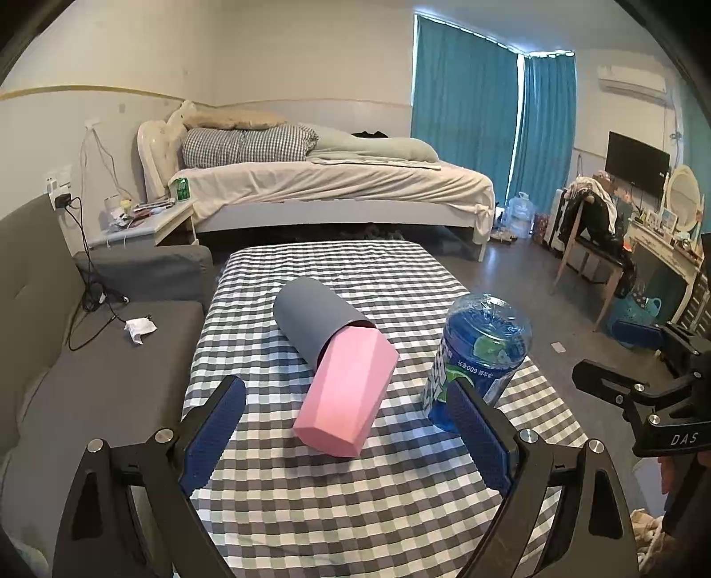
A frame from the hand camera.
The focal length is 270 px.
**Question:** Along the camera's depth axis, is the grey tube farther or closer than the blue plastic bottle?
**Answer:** farther

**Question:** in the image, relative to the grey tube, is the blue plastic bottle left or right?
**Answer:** right

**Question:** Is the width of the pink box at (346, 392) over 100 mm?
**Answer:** No.

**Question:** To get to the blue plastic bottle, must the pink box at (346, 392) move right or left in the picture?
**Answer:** right

